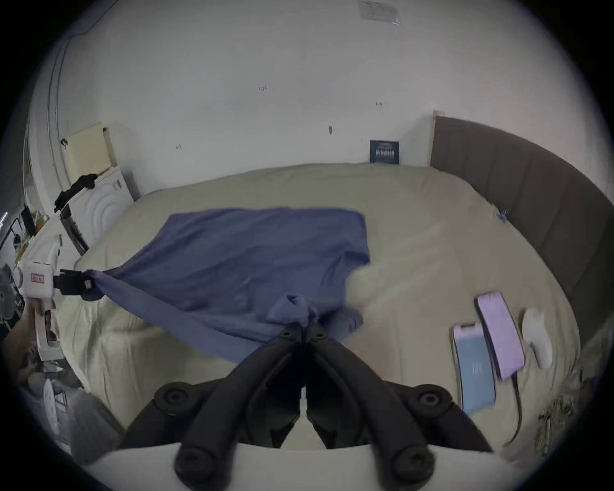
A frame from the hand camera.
How much farther from the viewer is the point at 378,107 than the point at 448,316? I need it in centimeters. Roughly is fine. Reply in plain English.

The depth of the point at 378,107 exceeds that of the point at 448,316 by 53 cm.

Say which is more distant from the camera: the point at 359,401 or the point at 333,180. Reply in plain English.

Of the point at 359,401 and the point at 333,180, the one sitting further away is the point at 333,180.

Depth reading at the point at 399,373? I need it in centimeters. Roughly is fine. Reply in plain English.

From the viewpoint of this photo, the point at 399,373 is 18 cm away.

What's the depth to the point at 199,146? I need it in centimeters. Roughly is fine. Reply in plain English.

From the viewpoint of this photo, the point at 199,146 is 91 cm away.

How far off is the point at 333,180 from the point at 378,107? I need it in centimeters. Roughly is fine. Reply in plain English.

Between the point at 378,107 and the point at 333,180, the distance is 57 cm.

Tell me the distance between the camera and the point at 352,132. I need it in centimeters. Roughly is fine. Reply in plain English.

The point at 352,132 is at a depth of 85 cm.

Estimate, in the real 3D scene, the distance from the point at 359,401 to the point at 352,132. I need it in centimeters. Roughly is fine. Reply in plain English.

The actual distance between the point at 359,401 and the point at 352,132 is close to 108 cm.

